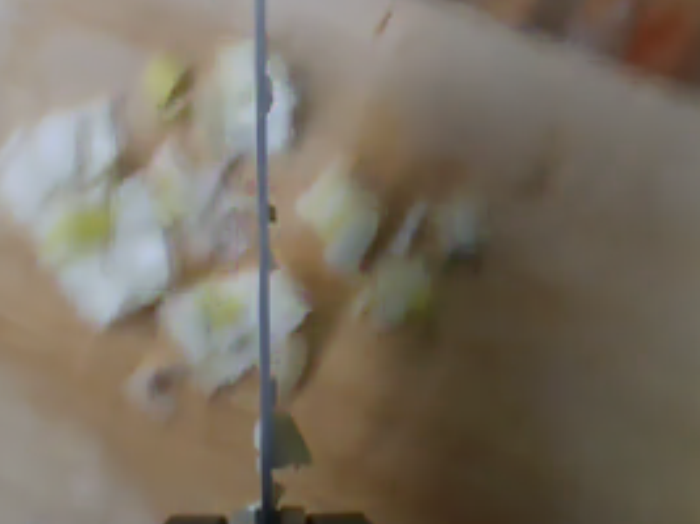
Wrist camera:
distance from camera to pixel (192, 506): 12.5 inches
pixel (232, 155) depth from viewpoint: 12.0 inches
pixel (218, 370) z-depth: 12.2 inches
viewer distance to pixel (294, 410): 12.4 inches
